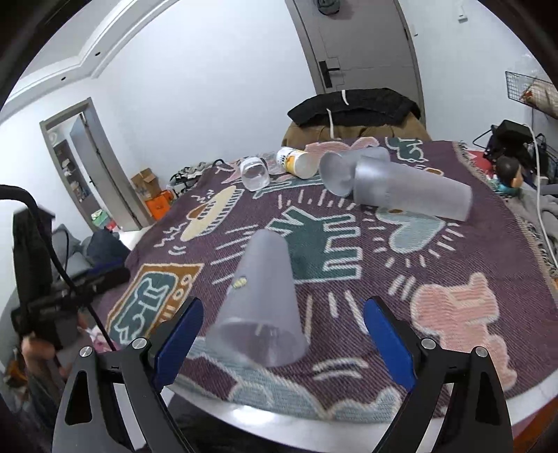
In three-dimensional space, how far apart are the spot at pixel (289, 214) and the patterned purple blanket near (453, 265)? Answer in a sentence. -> Measured point to point, the spot at pixel (289, 214) and the patterned purple blanket near (453, 265) are 28.5 centimeters apart.
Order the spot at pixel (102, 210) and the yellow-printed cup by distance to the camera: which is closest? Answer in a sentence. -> The nearer to the camera, of the spot at pixel (102, 210) and the yellow-printed cup, is the yellow-printed cup.
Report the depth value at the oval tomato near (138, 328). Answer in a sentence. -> I don't see the oval tomato anywhere in the frame.
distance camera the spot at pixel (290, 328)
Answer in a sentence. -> The z-distance from the camera to the spot at pixel (290, 328) is 15.8 centimeters.
